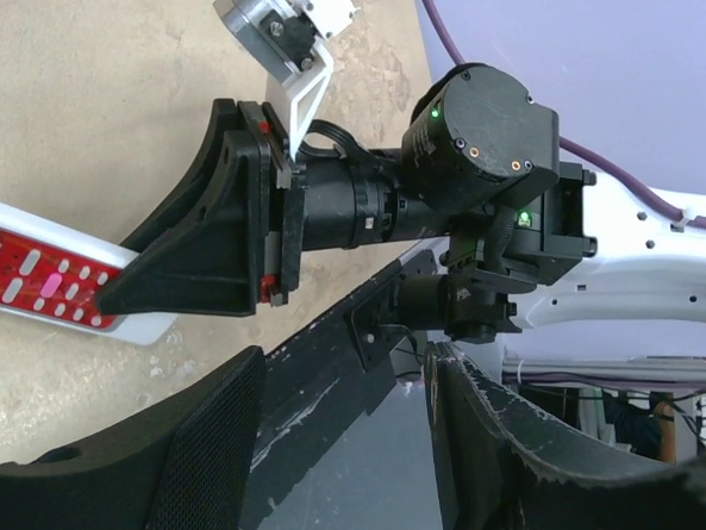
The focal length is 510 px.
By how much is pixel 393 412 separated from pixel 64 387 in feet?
1.166

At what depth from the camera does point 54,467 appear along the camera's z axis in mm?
65

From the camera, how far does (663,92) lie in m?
0.616

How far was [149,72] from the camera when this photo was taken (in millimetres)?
358

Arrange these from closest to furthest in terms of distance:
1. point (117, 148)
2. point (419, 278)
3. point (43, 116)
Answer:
point (43, 116)
point (117, 148)
point (419, 278)

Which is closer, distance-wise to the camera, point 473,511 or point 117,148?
point 473,511

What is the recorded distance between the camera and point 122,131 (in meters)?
0.339

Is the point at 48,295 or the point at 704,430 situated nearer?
the point at 48,295

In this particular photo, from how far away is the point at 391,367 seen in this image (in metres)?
0.571

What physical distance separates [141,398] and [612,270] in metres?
0.313

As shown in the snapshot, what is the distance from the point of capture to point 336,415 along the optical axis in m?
0.488

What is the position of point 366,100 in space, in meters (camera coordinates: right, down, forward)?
(0.015, -0.186, 0.579)

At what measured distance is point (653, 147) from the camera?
0.645m

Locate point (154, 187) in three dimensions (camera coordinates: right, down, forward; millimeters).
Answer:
(-135, -53, 356)

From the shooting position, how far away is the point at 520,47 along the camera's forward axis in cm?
69.1

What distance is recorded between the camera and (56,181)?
0.305 metres

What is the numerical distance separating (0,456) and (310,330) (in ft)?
0.821

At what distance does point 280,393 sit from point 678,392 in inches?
24.25

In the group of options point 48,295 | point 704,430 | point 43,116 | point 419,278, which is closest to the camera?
point 48,295

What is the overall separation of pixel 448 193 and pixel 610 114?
1.745ft

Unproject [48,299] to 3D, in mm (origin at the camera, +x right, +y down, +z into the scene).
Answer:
(-155, 18, 266)

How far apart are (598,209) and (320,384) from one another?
288 millimetres
